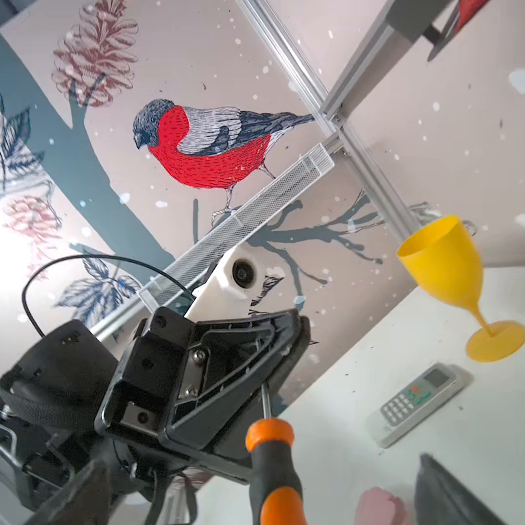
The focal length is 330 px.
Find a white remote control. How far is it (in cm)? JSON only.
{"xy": [419, 399], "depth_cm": 42.5}
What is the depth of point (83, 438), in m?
0.237
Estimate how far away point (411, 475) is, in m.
0.365
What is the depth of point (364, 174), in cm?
74.7
